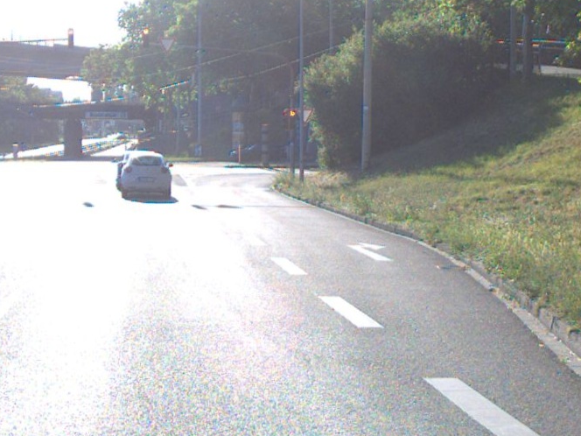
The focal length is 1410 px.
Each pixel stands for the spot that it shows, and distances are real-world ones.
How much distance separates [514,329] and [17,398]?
17.9 ft

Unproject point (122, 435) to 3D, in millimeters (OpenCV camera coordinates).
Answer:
(-915, 1127, 7698)

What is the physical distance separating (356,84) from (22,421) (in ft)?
181

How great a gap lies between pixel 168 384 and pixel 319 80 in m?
56.1

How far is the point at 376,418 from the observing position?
27.8 ft

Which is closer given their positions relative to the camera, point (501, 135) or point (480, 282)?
point (480, 282)

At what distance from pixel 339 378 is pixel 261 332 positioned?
242cm

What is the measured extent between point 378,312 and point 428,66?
156 ft

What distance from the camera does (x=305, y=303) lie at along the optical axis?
582 inches

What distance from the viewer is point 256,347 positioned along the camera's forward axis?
11261 millimetres

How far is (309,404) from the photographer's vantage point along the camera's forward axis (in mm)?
8787

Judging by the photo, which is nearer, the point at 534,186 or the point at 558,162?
the point at 534,186

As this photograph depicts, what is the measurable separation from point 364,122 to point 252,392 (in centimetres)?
4846

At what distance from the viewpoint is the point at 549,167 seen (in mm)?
39912

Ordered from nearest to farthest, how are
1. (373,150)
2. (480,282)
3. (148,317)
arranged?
(148,317)
(480,282)
(373,150)

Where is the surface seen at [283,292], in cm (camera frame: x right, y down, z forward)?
(-8, 79, 1577)

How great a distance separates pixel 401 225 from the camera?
1207 inches

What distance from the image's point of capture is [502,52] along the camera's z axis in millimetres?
67538

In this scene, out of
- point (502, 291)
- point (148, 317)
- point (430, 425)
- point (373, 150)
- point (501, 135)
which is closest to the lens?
point (430, 425)

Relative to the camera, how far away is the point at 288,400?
888 cm

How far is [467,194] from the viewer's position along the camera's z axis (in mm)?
37510

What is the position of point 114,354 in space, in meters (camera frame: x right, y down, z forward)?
(-1.34, 0.99, 10.74)

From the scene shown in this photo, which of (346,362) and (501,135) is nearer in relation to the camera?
(346,362)
